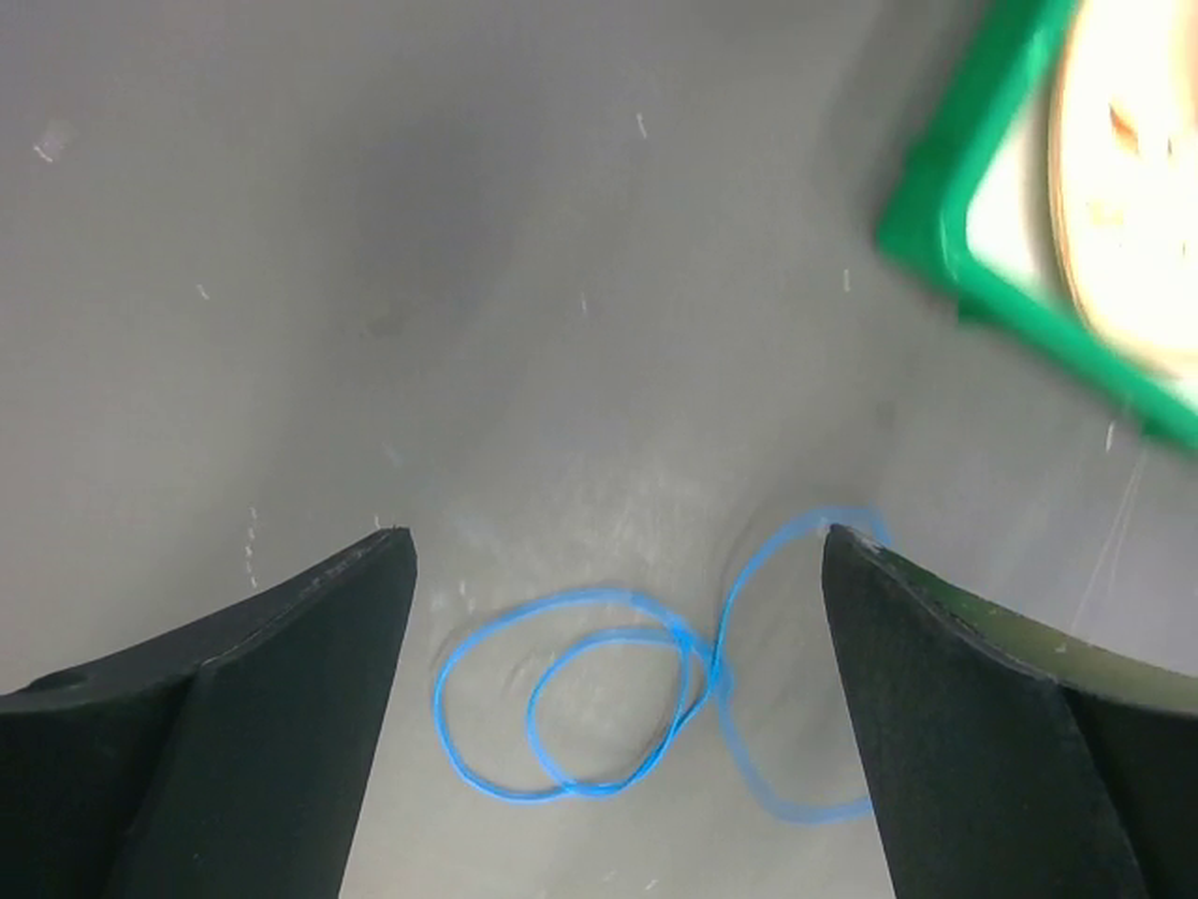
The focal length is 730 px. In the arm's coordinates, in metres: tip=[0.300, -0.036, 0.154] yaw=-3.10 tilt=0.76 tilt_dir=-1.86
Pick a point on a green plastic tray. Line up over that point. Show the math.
Green plastic tray: pixel (1013, 55)
Going straight down, the gripper lands at: (510, 445)
Error right in the picture ≈ 0.165 m
Error up in the picture ≈ 0.135 m
Picture right, in the arm's axes = (cos(yaw), sin(yaw)) = (cos(-3.10), sin(-3.10)) = (-0.999, -0.042)
Picture up, in the arm's axes = (-sin(yaw), cos(yaw)) = (0.042, -0.999)
Move = error right * picture right + error up * picture up = 0.165 * (-0.999, -0.042) + 0.135 * (0.042, -0.999) = (-0.159, -0.142) m
New position = tip + move = (0.300, -0.036) + (-0.159, -0.142) = (0.141, -0.178) m
Distance to move = sqrt((-0.159)^2 + (-0.142)^2) = 0.213 m
Already lined up (within 0.02 m)? 0.213 >= 0.02, so no
